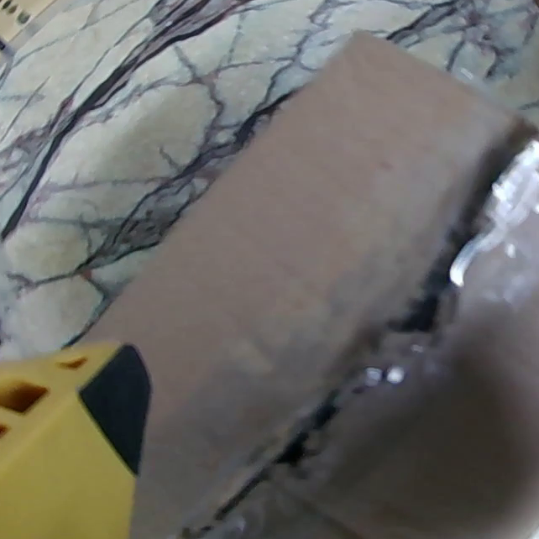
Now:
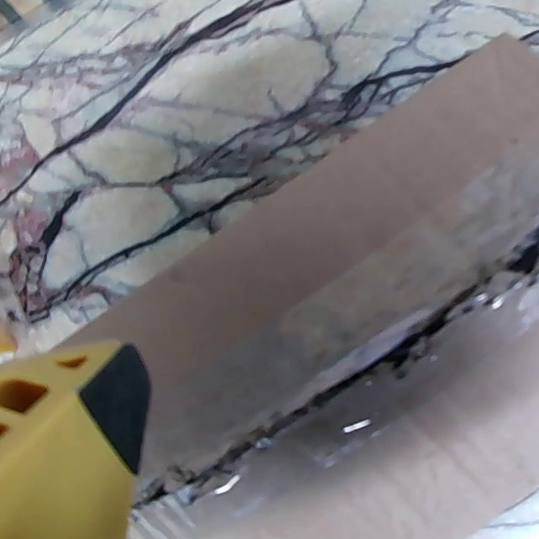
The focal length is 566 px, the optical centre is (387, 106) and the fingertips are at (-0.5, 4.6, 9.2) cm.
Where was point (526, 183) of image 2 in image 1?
[409, 215]
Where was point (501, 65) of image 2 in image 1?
[358, 73]
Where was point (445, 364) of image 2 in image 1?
[362, 446]
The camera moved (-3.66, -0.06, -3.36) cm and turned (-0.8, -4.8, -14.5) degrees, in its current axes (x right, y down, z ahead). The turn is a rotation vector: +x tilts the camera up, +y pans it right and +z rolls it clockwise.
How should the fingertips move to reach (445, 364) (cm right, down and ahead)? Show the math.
Same point in image 1: (362, 446)
Lens distortion: too large to triangulate
Depth by eye: about 15.0 cm
Right of the camera: about 1.7 cm
Down from the camera: about 7.5 cm
Offset = (right, down, depth) - fingertips = (1.7, 7.5, 15.0) - (-0.5, 4.6, 9.2) = (2.2, 2.9, 5.8) cm
Between the fingers? no
